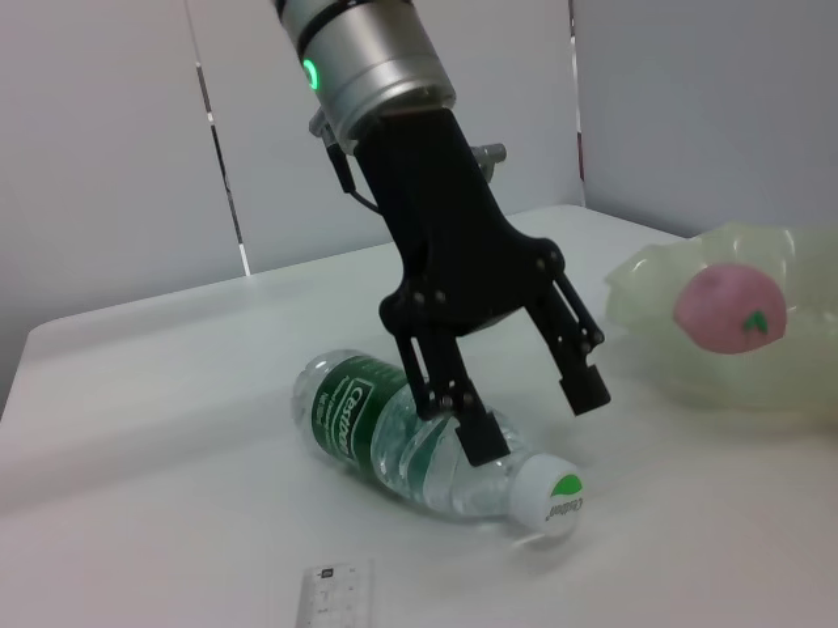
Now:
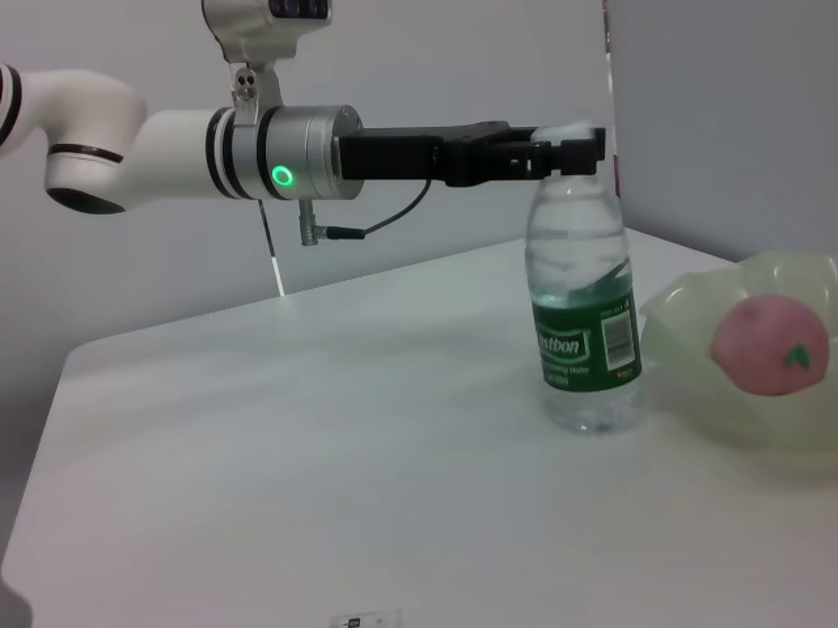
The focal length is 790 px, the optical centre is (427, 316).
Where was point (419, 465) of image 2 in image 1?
hidden
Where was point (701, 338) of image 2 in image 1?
[664, 306]
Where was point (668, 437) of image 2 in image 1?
[633, 400]
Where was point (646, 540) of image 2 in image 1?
[614, 494]
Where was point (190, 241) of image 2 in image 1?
[154, 220]
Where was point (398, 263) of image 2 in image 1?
[365, 243]
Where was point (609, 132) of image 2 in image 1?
[572, 114]
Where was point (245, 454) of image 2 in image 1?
[216, 425]
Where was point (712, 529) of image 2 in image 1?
[678, 482]
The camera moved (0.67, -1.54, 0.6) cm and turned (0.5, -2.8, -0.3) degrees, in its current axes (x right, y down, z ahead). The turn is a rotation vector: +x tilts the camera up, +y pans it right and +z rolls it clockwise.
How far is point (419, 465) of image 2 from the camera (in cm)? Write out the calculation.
In image 1: hidden, so can't triangulate
Estimated depth ≈ 47.5 cm
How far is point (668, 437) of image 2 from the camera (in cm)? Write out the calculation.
In image 1: (633, 400)
Lens distortion: small
With the camera's turn undone = (633, 400) rotated by (-0.5, 2.8, 0.3) degrees = (675, 409)
Shift in y = 409 - 437 = -28 px
Pixels from centre = 409 - 316 = 93 px
Depth = (focal length × move down - pixels from centre × move ahead) / shift = (790 × (-1.54) - 93 × 0.6) / (-28) = (-1216.6 - 55.8) / (-28) = -1272.4 / (-28) = 45.4 cm
